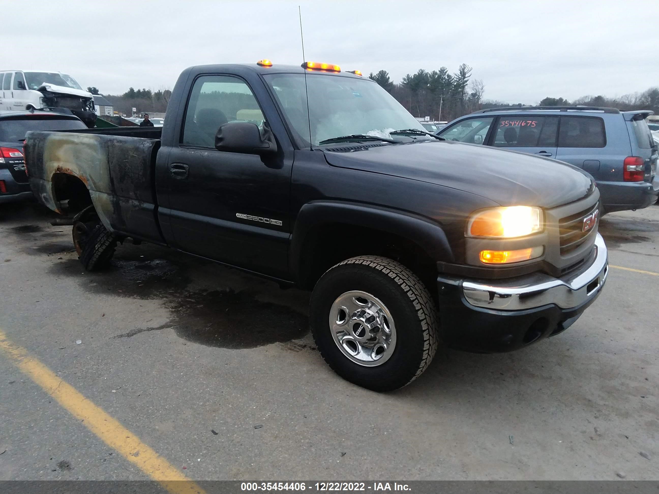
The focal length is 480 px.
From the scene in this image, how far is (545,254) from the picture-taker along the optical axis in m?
2.53

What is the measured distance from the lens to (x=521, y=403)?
2885 mm

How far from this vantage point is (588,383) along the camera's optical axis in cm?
309

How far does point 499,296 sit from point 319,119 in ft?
5.68

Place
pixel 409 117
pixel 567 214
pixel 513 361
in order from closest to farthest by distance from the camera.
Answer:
pixel 567 214 → pixel 513 361 → pixel 409 117

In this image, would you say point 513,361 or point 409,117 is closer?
point 513,361

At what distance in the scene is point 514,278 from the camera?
2486 millimetres

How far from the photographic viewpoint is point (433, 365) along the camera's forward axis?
3.31 m

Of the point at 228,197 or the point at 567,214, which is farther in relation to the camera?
the point at 228,197

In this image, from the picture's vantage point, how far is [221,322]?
396cm

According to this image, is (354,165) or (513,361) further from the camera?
(513,361)

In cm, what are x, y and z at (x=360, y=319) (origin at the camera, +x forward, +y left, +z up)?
(287, -19, -43)

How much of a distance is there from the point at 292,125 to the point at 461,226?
4.56 feet

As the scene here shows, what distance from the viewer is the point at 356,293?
9.36 ft

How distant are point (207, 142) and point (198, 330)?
57.9 inches

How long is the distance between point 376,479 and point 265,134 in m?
2.16

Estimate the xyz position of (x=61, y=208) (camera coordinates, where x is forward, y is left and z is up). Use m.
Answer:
(5.23, 2.93, 0.42)

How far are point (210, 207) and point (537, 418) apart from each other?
260 cm

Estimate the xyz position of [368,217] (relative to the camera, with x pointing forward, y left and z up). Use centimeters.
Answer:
(271, -22, 17)

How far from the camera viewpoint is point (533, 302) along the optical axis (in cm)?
246

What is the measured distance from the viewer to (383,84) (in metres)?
49.0

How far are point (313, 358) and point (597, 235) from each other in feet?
7.13

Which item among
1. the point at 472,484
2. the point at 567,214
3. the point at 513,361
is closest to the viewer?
the point at 472,484
